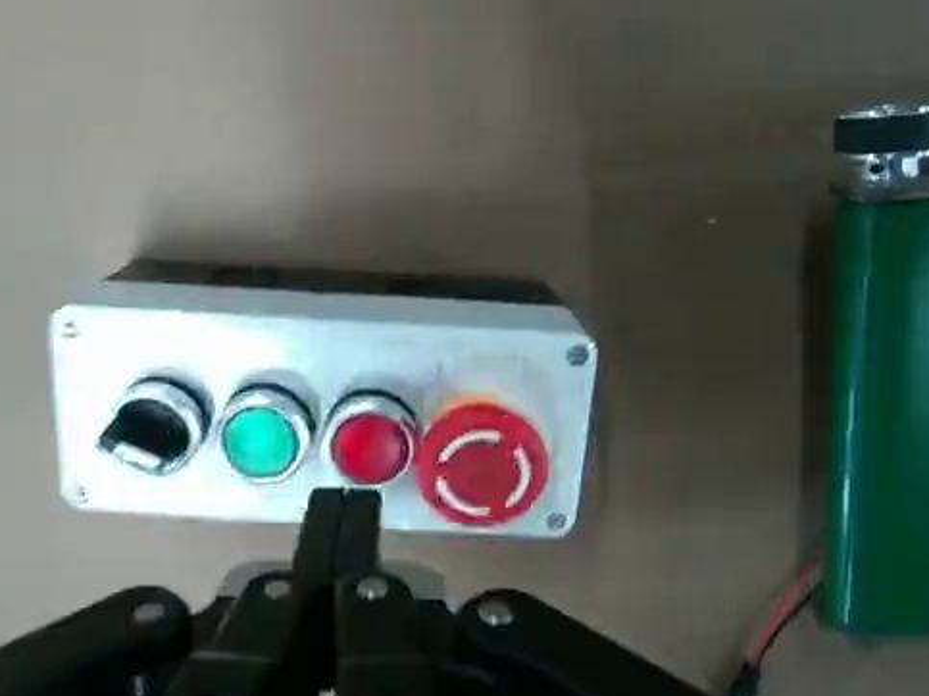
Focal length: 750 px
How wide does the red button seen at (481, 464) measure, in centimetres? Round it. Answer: Looks like 4 centimetres.
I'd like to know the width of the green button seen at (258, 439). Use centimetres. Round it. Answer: Roughly 2 centimetres.
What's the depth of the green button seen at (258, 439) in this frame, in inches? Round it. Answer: Estimated at 9 inches.
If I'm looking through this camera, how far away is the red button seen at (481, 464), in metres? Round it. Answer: Around 0.22 metres.
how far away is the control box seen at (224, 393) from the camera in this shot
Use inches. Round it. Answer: Depth: 9 inches.
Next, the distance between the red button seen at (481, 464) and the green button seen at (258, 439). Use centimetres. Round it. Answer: Straight line: 7 centimetres.
